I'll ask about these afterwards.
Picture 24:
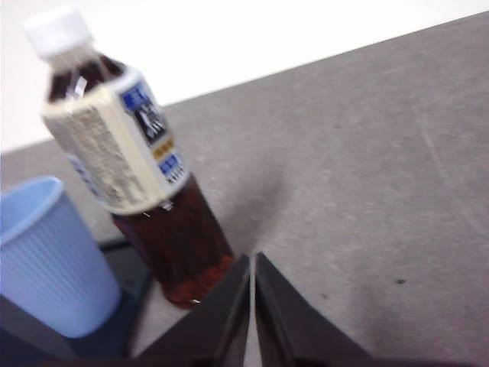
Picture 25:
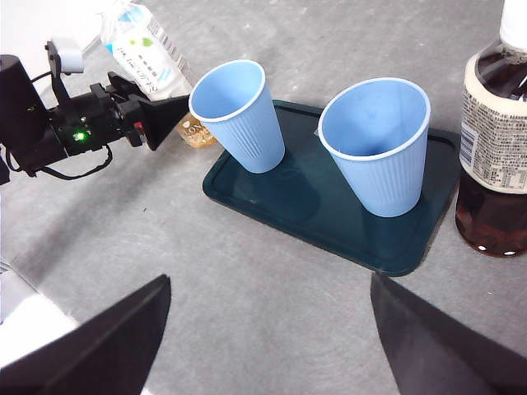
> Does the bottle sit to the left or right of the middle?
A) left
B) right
B
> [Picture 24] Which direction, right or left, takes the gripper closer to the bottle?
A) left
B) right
A
